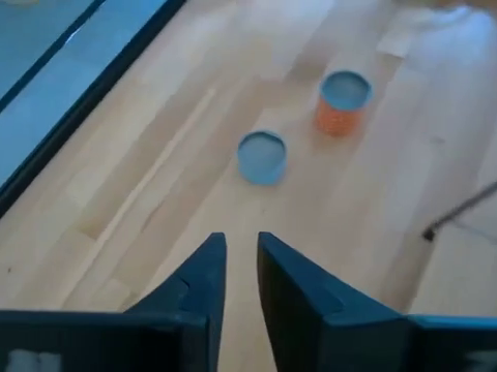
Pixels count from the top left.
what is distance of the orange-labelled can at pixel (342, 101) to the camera 428 millimeters
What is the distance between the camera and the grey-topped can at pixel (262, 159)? 438 millimeters
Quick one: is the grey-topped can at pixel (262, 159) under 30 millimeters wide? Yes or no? no
